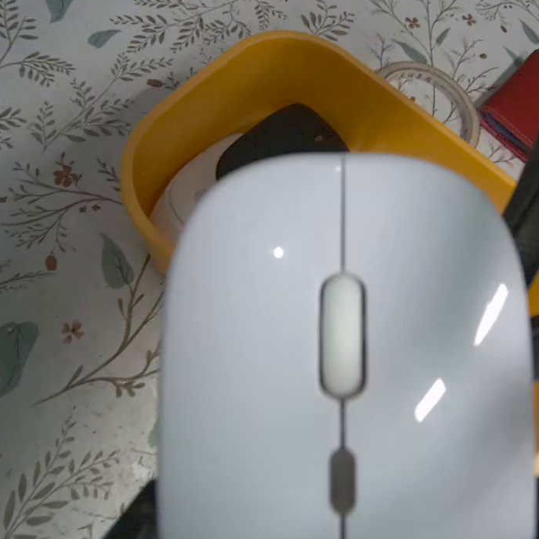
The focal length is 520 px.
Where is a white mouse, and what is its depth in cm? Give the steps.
Location: (347, 459)
Opposite edges: (160, 414), (532, 414)
Span in the image = 532 - 160 = 372 px
Actual span ≈ 5.3 cm
Depth = focal length × actual span / span in the image = 520 × 5.3 / 372 = 7.4 cm
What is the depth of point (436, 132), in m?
0.314
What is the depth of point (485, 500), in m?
0.072
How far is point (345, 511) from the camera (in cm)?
7.0
